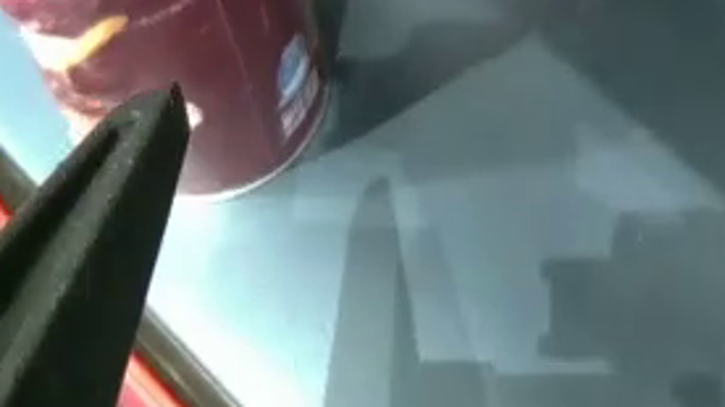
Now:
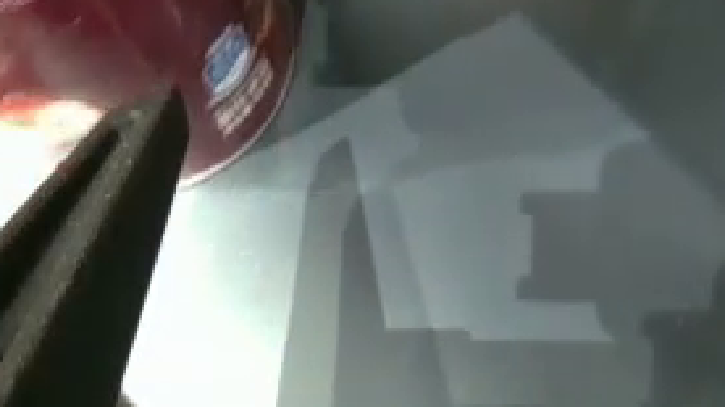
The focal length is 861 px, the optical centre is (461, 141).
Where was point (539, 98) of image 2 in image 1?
[542, 102]
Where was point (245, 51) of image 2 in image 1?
[304, 62]
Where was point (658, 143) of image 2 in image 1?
[643, 135]
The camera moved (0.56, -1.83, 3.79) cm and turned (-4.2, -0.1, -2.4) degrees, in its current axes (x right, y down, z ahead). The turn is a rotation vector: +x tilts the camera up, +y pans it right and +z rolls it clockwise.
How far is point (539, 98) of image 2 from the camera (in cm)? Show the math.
Same point in image 1: (542, 102)
Lens distortion: small
Corrected for the turn = (542, 102) rotated by (4.2, 0.1, 2.4) degrees = (547, 42)
Disparity in y = 42 - 98 = -56 px
Pixels from centre = 42 - 141 = -99 px
Depth = (focal length * move down - pixels from centre * move ahead) / disparity = (861 * (-1.83) - (-99) * 3.79) / (-56) = (-1575.63 - (-375.21)) / (-56) = -1200.42 / (-56) = 21.4 cm
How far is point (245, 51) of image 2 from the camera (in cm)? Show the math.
Same point in image 1: (304, 62)
Lens distortion: small
Corrected for the turn = (304, 62) rotated by (4.2, 0.1, 2.4) degrees = (309, -9)
Disparity in x = 309 - 245 = 64 px
Pixels from centre = 309 - 461 = -152 px
Depth = (focal length * move right - pixels from centre * move ahead) / disparity = (861 * 0.56 - (-152) * 3.79) / 64 = (482.16 - (-576.08)) / 64 = 1058.24 / 64 = 16.5 cm
